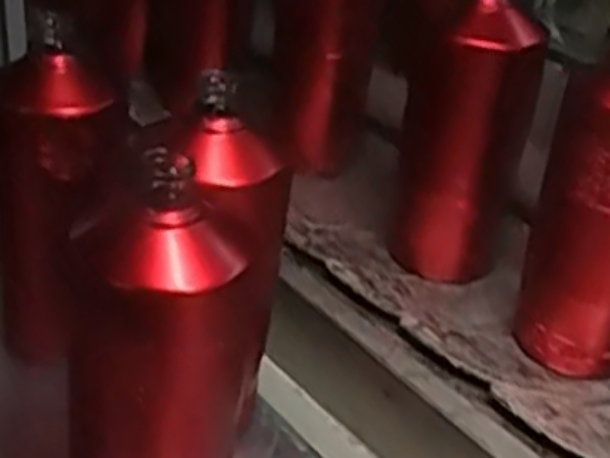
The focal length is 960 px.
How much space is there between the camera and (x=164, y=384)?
0.41 meters

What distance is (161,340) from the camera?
1.305 ft

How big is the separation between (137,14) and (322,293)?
1.694ft

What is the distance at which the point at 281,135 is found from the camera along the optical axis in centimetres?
81.7

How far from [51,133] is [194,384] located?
0.658 ft

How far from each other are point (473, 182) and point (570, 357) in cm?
13.5

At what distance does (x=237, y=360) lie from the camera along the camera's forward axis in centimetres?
44.1

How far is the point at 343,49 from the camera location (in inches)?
31.50

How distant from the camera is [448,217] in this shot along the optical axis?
26.71 inches

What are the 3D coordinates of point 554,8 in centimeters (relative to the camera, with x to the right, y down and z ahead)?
(32.0, -28.4, 125.2)

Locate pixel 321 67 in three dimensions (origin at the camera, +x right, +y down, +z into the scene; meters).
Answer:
(0.014, -0.134, 0.798)

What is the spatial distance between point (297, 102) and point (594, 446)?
0.38 m

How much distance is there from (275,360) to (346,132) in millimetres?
278

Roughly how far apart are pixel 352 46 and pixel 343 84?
32mm

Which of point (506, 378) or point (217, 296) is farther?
point (506, 378)

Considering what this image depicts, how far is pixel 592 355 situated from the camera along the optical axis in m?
0.61

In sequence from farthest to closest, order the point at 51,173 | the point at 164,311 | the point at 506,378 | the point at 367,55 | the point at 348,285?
the point at 367,55
the point at 348,285
the point at 506,378
the point at 51,173
the point at 164,311

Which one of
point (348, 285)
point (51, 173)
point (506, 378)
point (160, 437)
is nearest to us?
point (160, 437)

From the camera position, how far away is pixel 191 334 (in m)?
0.40

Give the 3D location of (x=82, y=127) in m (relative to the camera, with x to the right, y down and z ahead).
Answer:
(-0.129, -0.059, 0.551)

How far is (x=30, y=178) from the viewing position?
56.3 centimetres

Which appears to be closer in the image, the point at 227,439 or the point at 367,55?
the point at 227,439

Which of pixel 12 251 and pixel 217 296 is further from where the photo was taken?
pixel 12 251
